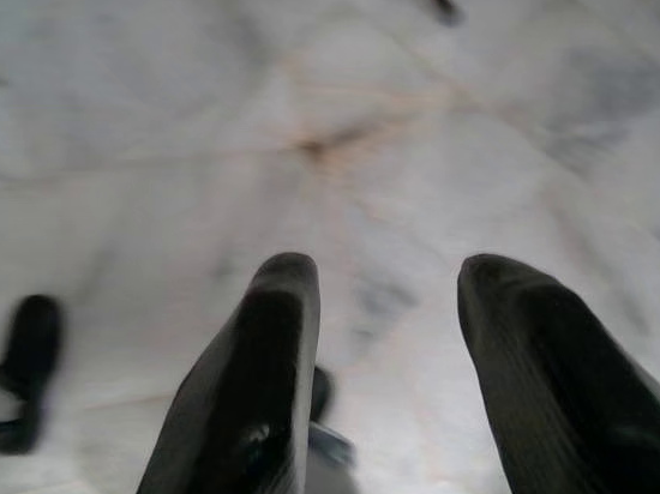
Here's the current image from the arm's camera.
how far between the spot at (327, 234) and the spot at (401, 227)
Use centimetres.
Approximately 10.8 cm.
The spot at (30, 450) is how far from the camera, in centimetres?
Approximately 56.1 cm.
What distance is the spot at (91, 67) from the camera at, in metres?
Approximately 0.751 m.
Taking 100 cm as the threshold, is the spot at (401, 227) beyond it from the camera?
Nope.
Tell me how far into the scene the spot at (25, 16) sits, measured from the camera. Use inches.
Approximately 29.9 in.
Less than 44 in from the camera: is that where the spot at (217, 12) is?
Yep.
